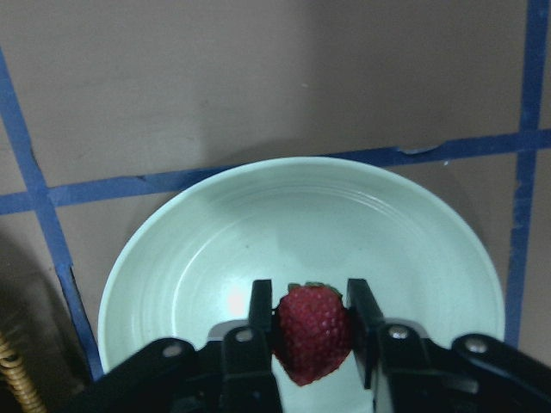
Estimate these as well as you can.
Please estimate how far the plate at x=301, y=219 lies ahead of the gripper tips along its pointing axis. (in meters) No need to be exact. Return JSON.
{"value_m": 0.04}

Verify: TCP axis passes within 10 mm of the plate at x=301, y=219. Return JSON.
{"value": false}

